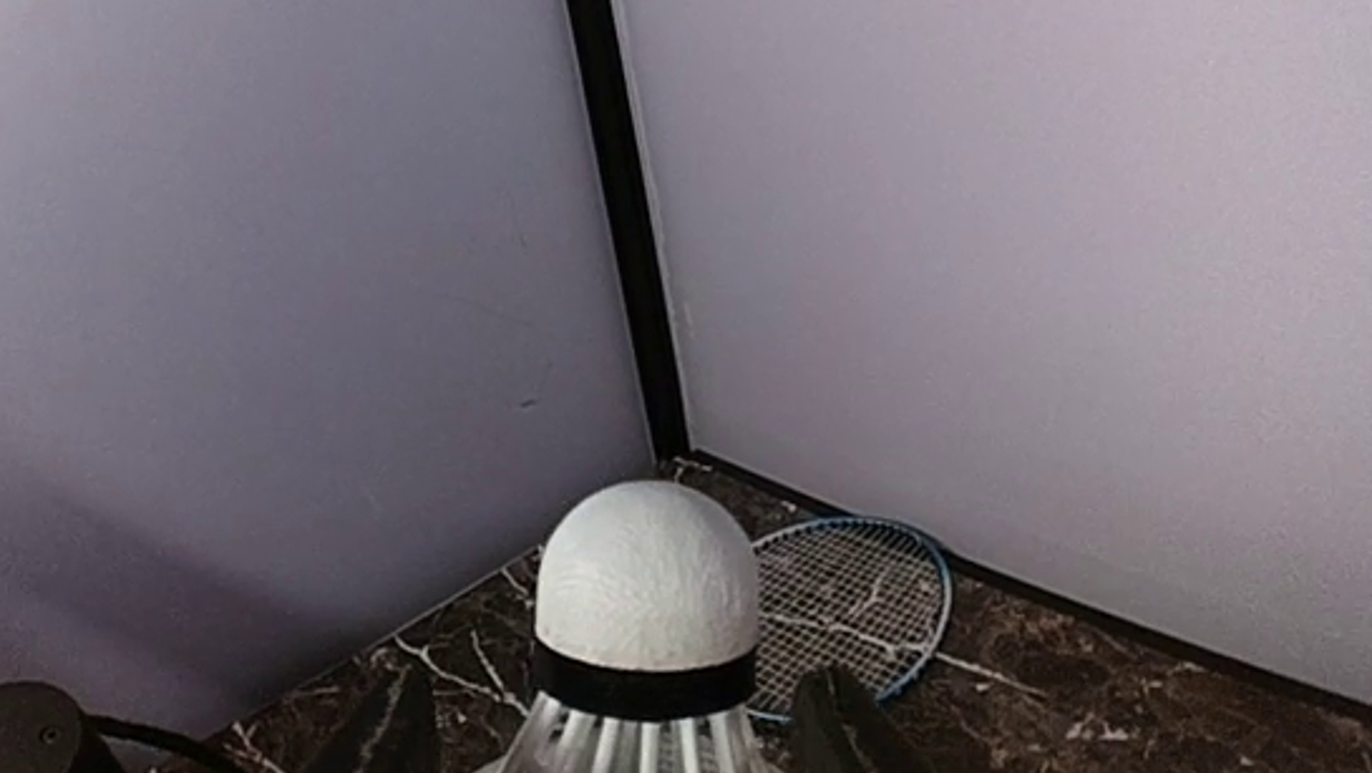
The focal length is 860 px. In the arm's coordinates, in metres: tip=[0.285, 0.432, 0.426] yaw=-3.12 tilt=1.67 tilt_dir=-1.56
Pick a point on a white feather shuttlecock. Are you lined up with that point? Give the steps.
White feather shuttlecock: pixel (640, 676)
Where the gripper would land if lowered vertically: (614, 711)
Offset right in the image ≈ 0.005 m
Offset up in the image ≈ -0.006 m (measured in the arm's xy plane; from this camera angle, the point appears above the landing spot)
Image right, in the arm's axes = (cos(yaw), sin(yaw)) = (cos(-3.12), sin(-3.12)) = (-1.000, -0.022)
Image up, in the arm's axes = (-sin(yaw), cos(yaw)) = (0.022, -1.000)
Move = offset right × image right + offset up × image up = 0.005 × (-1.000, -0.022) + (-0.006) × (0.022, -1.000) = (-0.005, 0.006) m
New position = tip + move = (0.285, 0.432) + (-0.005, 0.006) = (0.280, 0.438) m
Distance to move = √((-0.005)² + 0.006²) = 0.008 m
Lined up (within 0.02 m)? 0.008 < 0.02, so yes
